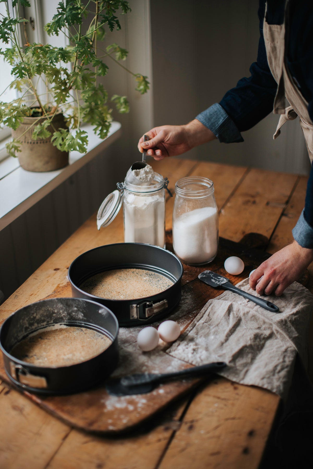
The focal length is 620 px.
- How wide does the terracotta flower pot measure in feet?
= 0.5
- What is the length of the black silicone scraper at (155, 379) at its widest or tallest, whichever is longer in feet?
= 0.8
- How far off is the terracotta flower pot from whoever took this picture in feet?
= 5.6
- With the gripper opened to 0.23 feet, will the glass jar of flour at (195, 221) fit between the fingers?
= no
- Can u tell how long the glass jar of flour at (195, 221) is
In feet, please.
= 0.7
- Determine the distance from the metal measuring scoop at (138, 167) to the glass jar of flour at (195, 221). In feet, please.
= 0.6
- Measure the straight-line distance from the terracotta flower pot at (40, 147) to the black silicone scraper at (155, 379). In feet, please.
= 2.6
